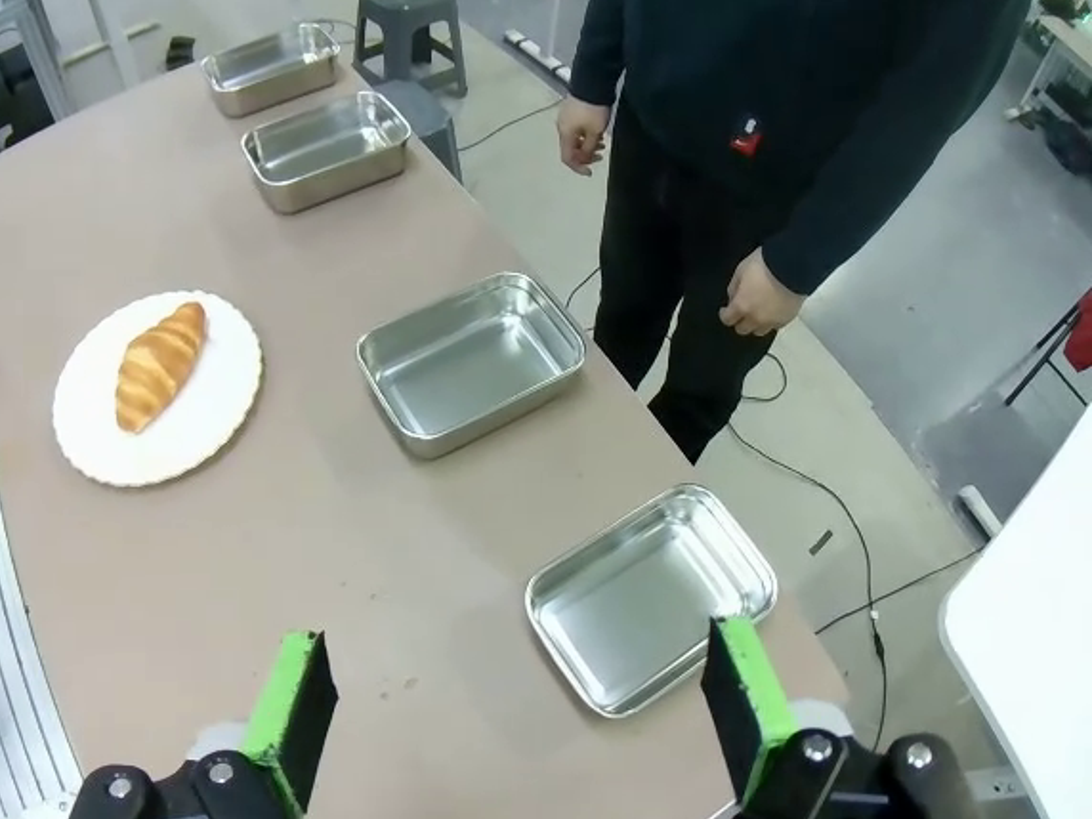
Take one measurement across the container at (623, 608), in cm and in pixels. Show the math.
True size ≈ 18.3 cm
Edge pixels: (558, 663), (744, 530)
Size in pixels = √((744 - 558)² + (663 - 530)²) = 229 px
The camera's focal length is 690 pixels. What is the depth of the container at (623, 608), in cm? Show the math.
Distance = focal length × true size / size in pixels = 690 × 18.3 / 229 = 55.1 cm
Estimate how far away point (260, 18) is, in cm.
251.1
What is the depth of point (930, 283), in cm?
198.5
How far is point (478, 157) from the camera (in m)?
2.151
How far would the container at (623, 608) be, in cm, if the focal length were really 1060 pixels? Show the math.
Distance = focal length × true size / size in pixels = 1060 × 18.3 / 229 = 84.7 cm
